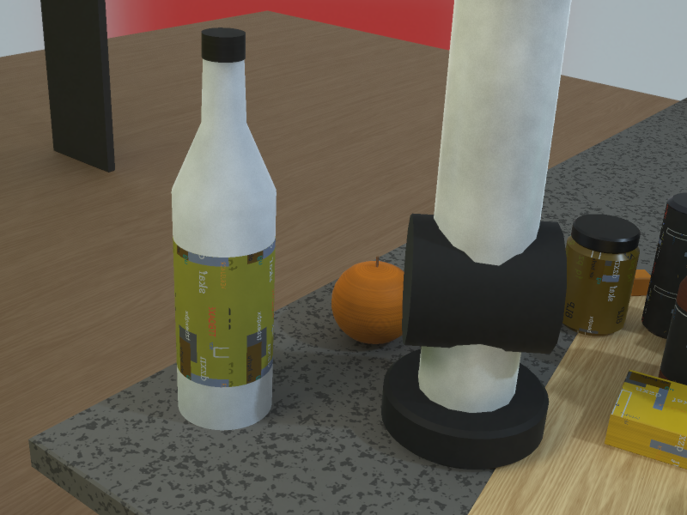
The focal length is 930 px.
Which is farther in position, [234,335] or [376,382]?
[376,382]

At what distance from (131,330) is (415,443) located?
2006mm

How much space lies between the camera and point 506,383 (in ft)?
2.30

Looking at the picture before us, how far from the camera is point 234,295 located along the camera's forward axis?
67.5 cm

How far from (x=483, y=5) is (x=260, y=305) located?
0.879ft

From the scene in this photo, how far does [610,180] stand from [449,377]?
684 millimetres

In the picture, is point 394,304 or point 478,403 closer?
point 478,403

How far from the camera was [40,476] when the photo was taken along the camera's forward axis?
6.621 feet

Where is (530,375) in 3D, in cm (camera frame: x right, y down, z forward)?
(15.2, 9.6, 75.3)

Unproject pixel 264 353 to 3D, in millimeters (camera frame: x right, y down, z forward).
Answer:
(-61, 74, 715)

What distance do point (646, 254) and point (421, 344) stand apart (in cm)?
48.5

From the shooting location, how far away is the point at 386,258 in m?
1.02

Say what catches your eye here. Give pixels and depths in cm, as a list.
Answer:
- jar (599, 273): 85.3 cm
- bottle (224, 253): 65.9 cm

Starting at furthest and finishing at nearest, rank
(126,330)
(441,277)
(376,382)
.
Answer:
(126,330)
(376,382)
(441,277)

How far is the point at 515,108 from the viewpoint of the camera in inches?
23.93

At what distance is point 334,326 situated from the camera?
0.88 meters

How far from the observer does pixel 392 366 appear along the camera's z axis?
0.76 metres

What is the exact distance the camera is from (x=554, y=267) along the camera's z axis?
2.133ft
